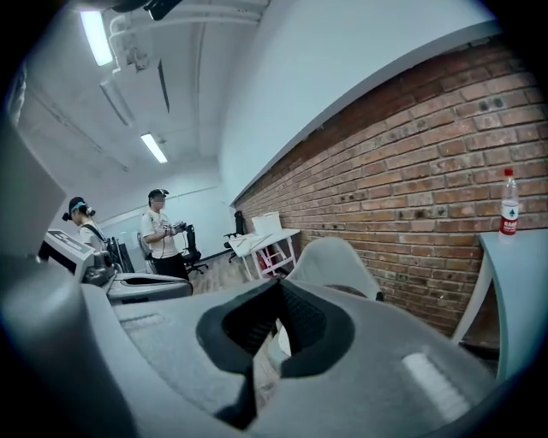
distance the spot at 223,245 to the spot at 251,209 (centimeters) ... 201.6
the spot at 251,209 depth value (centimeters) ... 243.2
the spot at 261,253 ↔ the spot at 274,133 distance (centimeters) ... 102.7
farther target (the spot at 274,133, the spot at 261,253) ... spot at 261,253
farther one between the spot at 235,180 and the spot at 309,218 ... spot at 235,180
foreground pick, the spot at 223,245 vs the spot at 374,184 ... spot at 374,184
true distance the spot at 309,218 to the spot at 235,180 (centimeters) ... 173.5
